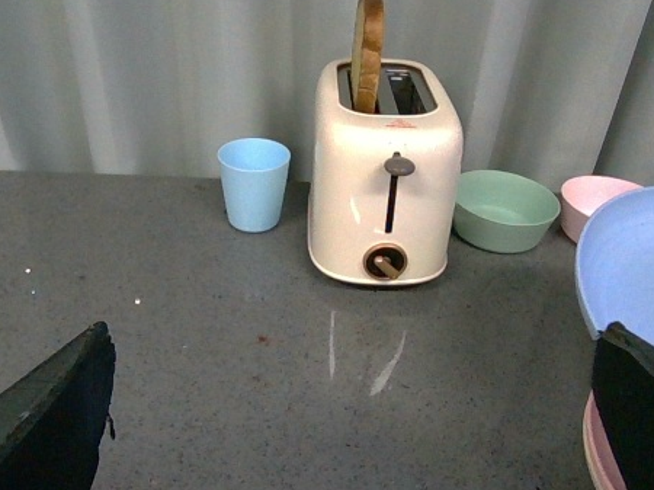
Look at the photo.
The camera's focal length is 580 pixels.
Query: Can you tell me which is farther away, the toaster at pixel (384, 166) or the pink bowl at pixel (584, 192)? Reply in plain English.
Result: Comparing how far the toaster at pixel (384, 166) and the pink bowl at pixel (584, 192) are from the camera, the farther is the pink bowl.
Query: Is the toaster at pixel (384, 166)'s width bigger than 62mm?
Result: Yes
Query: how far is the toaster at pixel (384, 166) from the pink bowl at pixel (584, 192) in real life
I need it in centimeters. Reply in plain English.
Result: The straight-line distance between the pink bowl at pixel (584, 192) and the toaster at pixel (384, 166) is 35.7cm.
